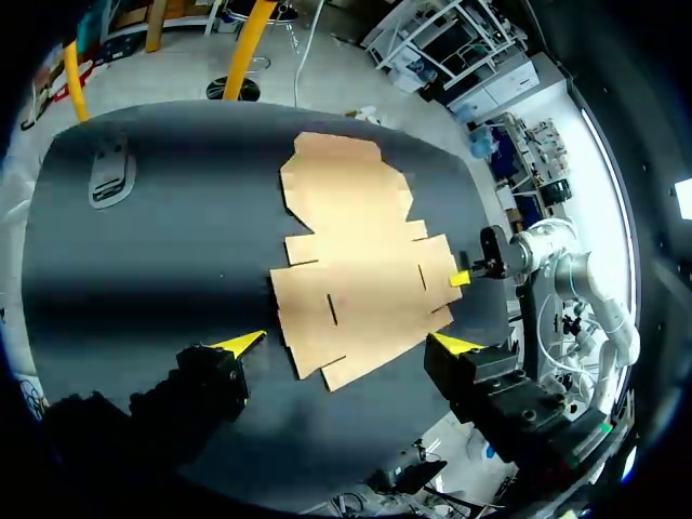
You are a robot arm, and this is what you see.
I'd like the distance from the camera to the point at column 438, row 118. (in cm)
roughly 265.8 cm

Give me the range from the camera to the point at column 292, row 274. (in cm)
roughly 28.4 cm

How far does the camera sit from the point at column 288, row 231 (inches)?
roughly 11.7 in

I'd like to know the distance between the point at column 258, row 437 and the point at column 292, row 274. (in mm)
roughly 226 mm

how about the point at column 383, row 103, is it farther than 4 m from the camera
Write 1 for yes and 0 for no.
0

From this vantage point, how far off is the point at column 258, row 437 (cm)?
roughly 20.2 cm

